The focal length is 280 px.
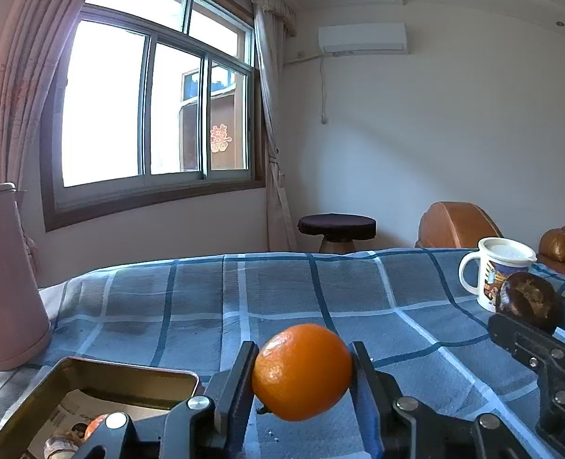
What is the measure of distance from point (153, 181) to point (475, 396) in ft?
5.245

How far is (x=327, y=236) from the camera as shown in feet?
7.115

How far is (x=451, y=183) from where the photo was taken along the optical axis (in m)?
2.124

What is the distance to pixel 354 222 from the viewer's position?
2.125 meters

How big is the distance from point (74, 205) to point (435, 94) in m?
2.656

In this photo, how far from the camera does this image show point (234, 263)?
40.8cm

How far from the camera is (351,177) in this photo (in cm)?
249.8

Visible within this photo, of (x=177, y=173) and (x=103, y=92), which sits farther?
(x=177, y=173)

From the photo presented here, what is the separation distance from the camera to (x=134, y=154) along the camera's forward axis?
134.7 cm

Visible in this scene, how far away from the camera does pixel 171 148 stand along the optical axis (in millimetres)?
1624

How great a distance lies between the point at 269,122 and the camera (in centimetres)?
232.3

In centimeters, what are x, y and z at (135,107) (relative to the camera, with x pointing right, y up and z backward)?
(-79.2, 69.2, -129.6)

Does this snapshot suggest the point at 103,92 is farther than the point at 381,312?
Yes

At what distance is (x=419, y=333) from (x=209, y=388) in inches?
11.46

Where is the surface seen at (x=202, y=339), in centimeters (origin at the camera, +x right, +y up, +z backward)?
(-9.4, -12.4, -30.0)

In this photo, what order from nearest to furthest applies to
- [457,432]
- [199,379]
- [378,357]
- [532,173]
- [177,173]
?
[457,432], [199,379], [378,357], [177,173], [532,173]

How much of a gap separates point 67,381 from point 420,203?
255.3cm

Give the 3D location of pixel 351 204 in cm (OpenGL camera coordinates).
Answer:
(62.1, 23.4, -254.0)

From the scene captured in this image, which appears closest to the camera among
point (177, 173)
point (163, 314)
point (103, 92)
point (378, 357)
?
point (378, 357)

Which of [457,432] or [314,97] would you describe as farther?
[314,97]

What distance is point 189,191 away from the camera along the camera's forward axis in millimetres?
1630

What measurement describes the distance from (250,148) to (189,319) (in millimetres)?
2188

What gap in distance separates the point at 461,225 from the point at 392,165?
127.0 cm
